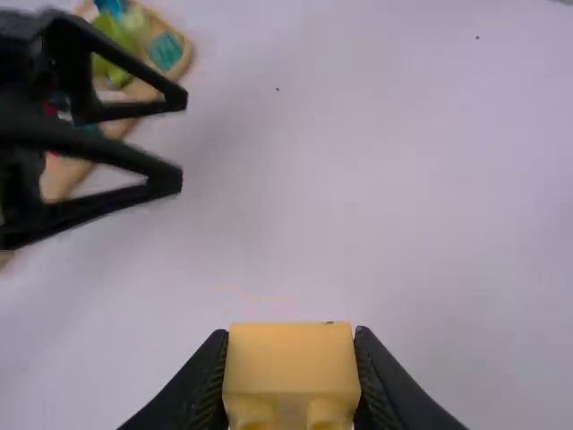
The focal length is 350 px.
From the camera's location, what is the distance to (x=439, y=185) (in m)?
0.25

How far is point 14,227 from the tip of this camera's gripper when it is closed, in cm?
12.7

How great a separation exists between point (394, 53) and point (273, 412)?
0.31 metres

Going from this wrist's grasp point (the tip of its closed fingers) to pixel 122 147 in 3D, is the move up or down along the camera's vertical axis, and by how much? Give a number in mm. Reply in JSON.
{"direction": "up", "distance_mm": 65}

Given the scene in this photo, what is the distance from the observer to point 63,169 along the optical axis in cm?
40.8

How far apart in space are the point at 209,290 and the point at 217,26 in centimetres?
30.8

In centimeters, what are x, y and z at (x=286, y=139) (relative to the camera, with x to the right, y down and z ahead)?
(-0.1, -7.1, 31.4)

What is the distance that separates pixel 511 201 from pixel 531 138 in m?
0.05

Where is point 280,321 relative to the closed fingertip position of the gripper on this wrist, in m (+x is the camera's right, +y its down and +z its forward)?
(-0.006, 0.040, 0.164)

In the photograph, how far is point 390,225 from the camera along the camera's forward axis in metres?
0.26

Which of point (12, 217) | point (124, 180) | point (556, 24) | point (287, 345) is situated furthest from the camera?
point (124, 180)

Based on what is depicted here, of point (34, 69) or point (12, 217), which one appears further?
point (34, 69)

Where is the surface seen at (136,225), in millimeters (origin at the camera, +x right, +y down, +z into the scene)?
(-148, 6, 343)

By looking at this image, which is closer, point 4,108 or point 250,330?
point 250,330

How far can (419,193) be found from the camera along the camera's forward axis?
256 millimetres

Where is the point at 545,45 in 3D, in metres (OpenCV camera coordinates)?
(0.194, -0.131, 0.262)

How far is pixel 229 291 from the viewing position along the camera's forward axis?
0.926 feet

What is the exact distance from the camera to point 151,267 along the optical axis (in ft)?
1.04

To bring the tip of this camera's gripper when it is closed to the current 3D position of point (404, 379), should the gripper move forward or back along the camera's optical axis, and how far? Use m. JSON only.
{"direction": "back", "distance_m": 0.029}

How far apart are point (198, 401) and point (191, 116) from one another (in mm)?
347

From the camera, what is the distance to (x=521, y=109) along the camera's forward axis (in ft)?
0.82

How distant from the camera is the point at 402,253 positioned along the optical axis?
0.25m

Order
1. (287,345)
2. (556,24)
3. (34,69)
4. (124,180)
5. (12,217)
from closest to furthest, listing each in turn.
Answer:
(287,345), (12,217), (34,69), (556,24), (124,180)

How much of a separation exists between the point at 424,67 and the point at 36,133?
0.920ft

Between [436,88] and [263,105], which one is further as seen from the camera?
[263,105]

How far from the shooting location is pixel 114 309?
317 millimetres

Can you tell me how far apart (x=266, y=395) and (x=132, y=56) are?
0.702ft
